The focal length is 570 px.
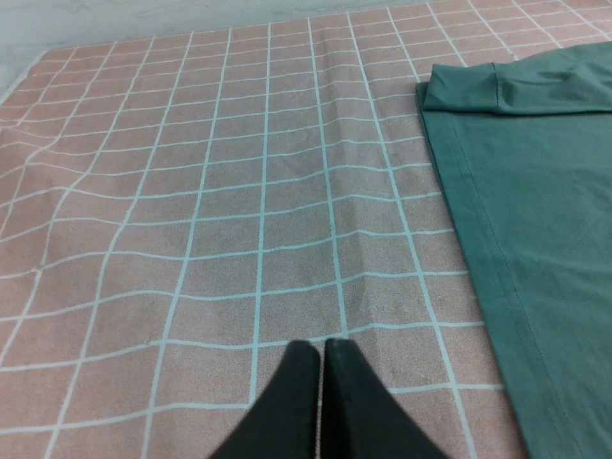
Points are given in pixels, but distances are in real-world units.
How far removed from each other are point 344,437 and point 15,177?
1.480 ft

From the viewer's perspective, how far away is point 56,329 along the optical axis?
0.325m

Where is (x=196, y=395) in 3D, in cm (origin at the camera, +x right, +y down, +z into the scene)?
(-5.3, 8.0, 27.8)

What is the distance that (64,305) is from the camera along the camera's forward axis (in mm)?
340

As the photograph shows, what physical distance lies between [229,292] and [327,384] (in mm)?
238

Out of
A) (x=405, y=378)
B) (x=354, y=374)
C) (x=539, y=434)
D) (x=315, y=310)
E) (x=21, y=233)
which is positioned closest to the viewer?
(x=354, y=374)

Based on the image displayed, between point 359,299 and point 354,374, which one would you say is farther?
point 359,299

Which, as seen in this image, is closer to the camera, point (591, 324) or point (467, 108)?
point (591, 324)

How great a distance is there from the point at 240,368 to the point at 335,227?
4.76 inches

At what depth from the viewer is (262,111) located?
0.519 meters

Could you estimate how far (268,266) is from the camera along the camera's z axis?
0.349m

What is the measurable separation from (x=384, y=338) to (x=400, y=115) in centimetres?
24.7

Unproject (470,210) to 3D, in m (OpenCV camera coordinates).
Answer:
(0.106, -0.013, 0.370)

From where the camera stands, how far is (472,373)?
0.270 metres

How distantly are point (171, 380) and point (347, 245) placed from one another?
132mm

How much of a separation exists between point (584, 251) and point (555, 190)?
61mm

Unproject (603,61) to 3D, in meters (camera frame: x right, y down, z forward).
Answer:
(0.257, -0.145, 0.500)

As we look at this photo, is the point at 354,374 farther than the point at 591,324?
No

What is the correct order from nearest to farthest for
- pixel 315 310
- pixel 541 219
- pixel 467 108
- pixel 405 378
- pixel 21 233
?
pixel 405 378 → pixel 315 310 → pixel 541 219 → pixel 21 233 → pixel 467 108

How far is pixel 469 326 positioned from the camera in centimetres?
29.3

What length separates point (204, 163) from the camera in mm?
457

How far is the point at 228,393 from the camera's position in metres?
0.277

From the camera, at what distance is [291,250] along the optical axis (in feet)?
1.175
